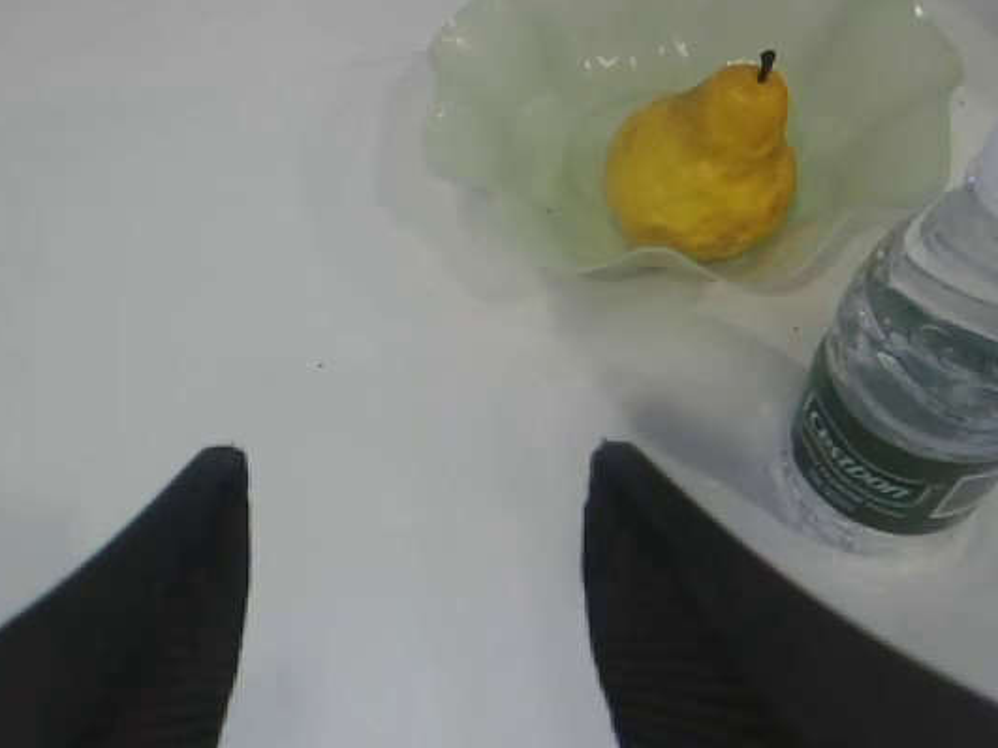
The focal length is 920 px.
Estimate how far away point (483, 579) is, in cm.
32.8
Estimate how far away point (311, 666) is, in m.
0.319
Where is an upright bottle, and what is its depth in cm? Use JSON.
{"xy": [904, 393], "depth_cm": 23.8}
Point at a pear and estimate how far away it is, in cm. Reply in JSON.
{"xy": [701, 164], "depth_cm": 34.9}
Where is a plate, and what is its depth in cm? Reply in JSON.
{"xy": [547, 14], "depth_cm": 45.8}
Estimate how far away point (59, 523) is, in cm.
36.6
